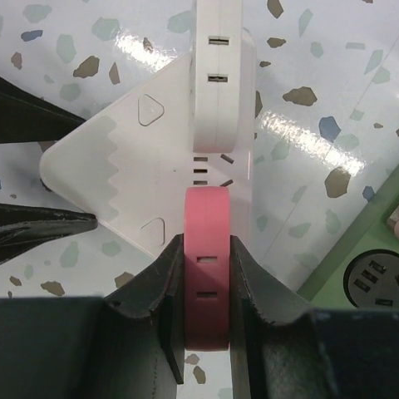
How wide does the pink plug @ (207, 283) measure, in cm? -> about 1.4 cm
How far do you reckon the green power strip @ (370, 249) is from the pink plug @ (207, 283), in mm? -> about 105 mm
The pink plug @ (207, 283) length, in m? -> about 0.058 m
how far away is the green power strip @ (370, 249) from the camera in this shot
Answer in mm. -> about 174 mm
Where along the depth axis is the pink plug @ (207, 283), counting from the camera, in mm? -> about 113 mm
